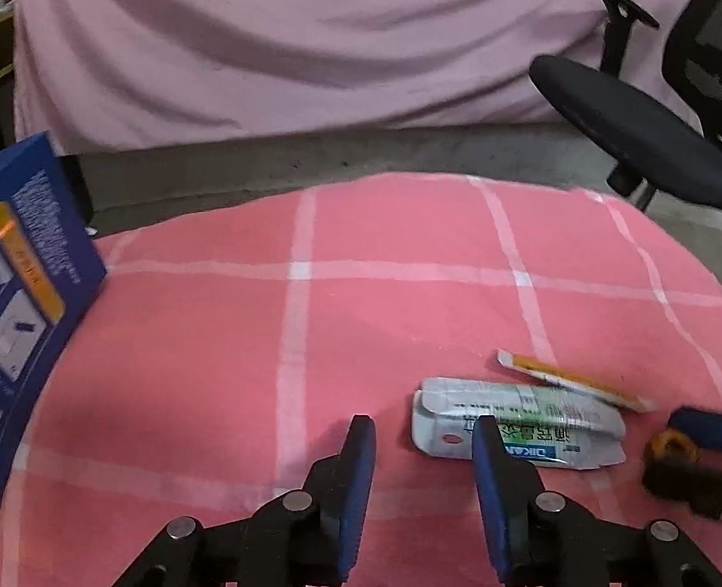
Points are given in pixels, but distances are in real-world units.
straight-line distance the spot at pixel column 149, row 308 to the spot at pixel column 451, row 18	85.3 cm
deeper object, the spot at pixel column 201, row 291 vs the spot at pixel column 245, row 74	the spot at pixel column 245, row 74
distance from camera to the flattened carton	11.7 cm
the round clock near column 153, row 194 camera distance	not in the image
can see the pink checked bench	yep
